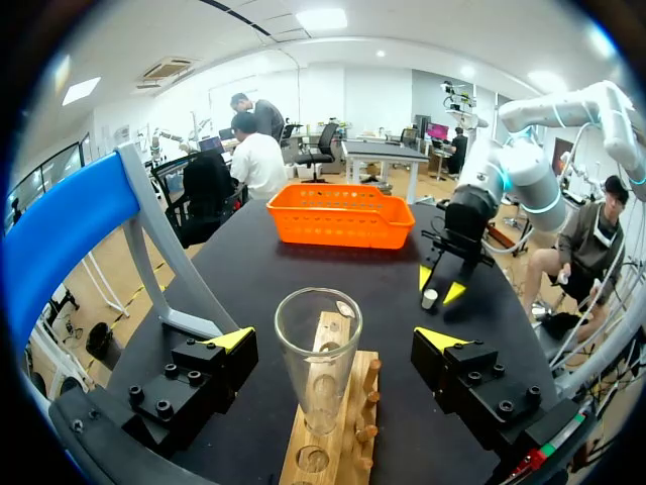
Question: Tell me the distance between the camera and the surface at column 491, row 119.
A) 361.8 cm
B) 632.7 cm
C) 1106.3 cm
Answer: A) 361.8 cm

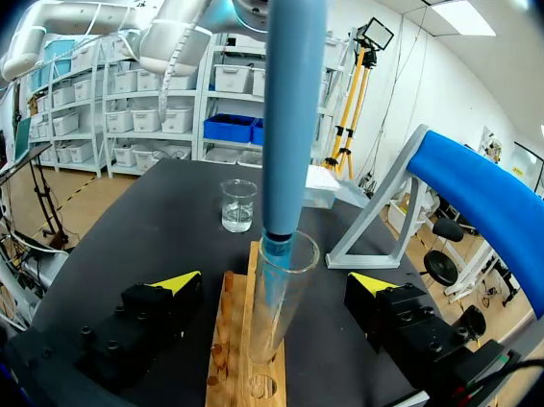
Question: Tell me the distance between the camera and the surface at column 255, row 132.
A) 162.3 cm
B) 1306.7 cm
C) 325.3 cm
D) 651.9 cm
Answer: A) 162.3 cm

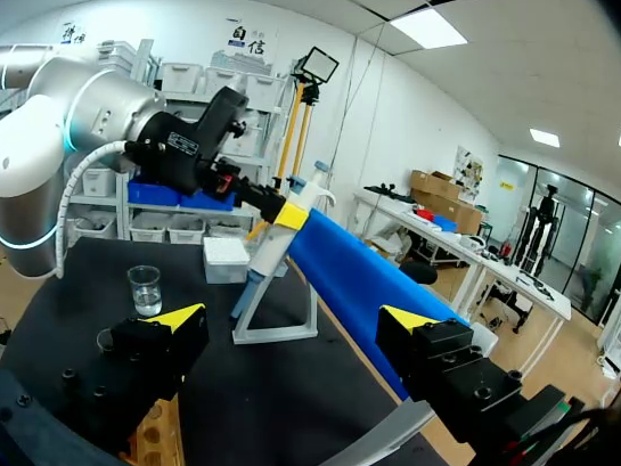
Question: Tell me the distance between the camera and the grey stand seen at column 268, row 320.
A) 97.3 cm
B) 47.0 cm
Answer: B) 47.0 cm

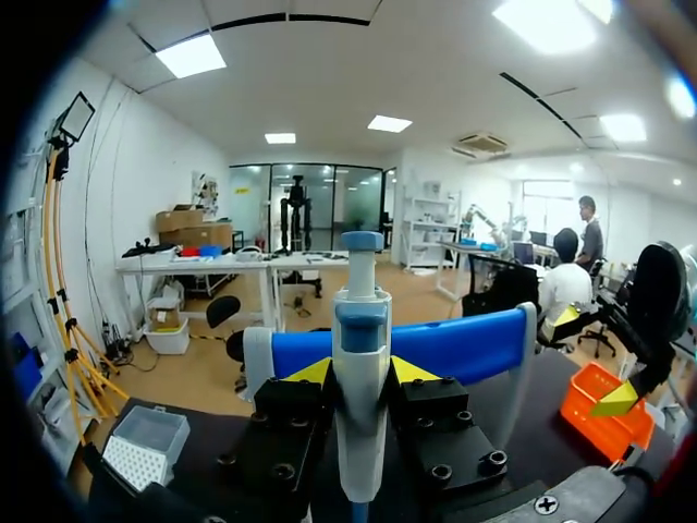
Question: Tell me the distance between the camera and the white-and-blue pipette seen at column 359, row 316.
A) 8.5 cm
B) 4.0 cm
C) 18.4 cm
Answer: A) 8.5 cm

